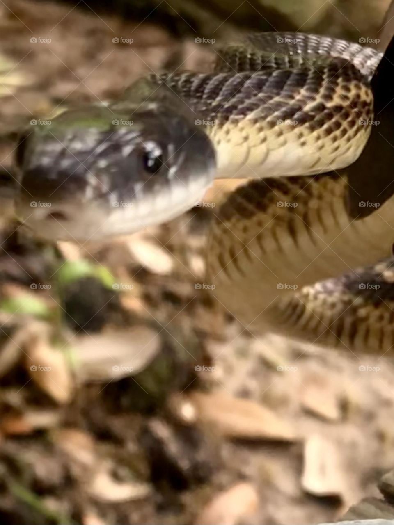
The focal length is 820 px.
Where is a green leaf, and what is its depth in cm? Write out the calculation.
Position in the image: (83, 272)
Endpoints: (58, 271), (112, 275)
Apparent size = √((112 − 58)² + (275 − 271)²) = 54 px
Real size ≈ 1.8 cm
Distance = focal length × real size / apparent size = 820 × 1.8 / 54 = 27.3 cm
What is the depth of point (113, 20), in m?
0.25
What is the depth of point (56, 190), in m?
0.21
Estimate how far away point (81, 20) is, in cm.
25.3
